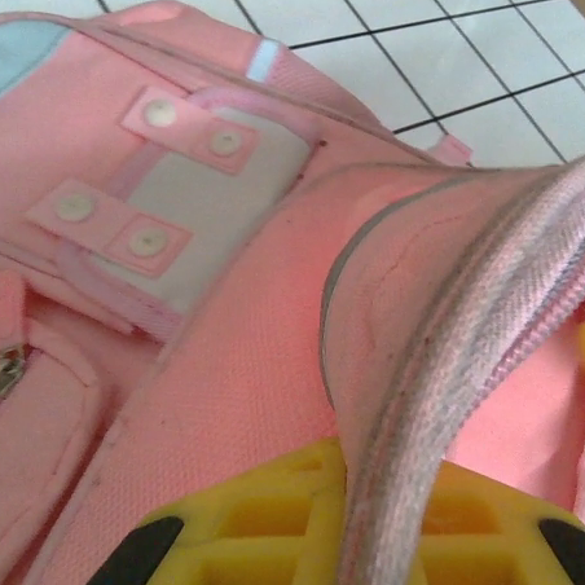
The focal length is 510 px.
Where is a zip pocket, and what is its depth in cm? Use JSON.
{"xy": [18, 408], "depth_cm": 18.5}
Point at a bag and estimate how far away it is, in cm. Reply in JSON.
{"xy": [148, 175], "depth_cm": 24.0}
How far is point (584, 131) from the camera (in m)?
0.484
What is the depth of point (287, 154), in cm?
25.9
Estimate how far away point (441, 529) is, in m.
0.067
